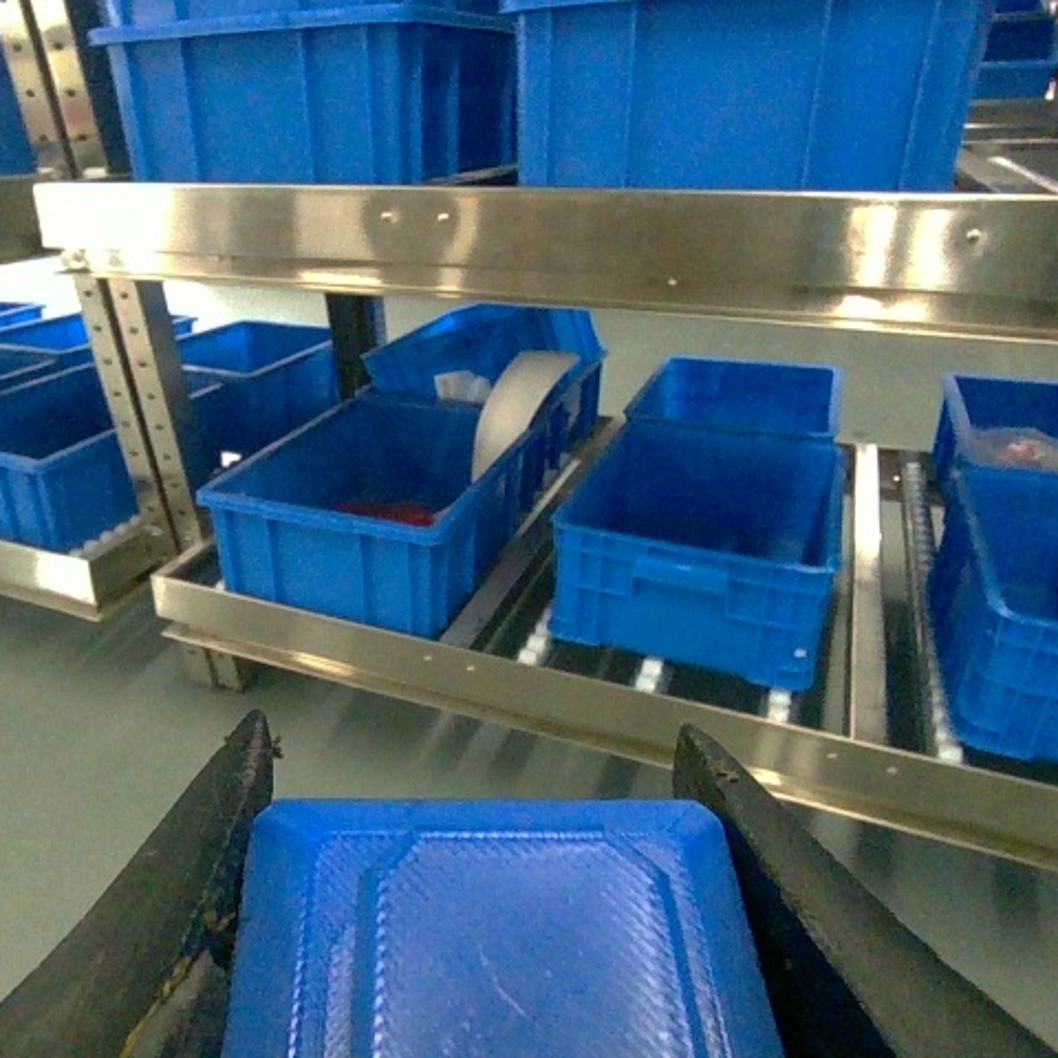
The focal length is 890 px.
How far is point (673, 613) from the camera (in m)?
1.06
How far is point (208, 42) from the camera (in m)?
0.86
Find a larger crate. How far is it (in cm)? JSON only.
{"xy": [986, 640], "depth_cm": 89.9}
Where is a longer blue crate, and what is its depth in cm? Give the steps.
Position in the image: (413, 926)
Endpoints: (239, 929), (748, 929)
Span in pixels = 748 - 239 = 509 px
Real span ≈ 3.8 cm
Depth = focal length × real span / span in pixels = 890 × 3.8 / 509 = 6.6 cm
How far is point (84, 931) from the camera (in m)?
0.07
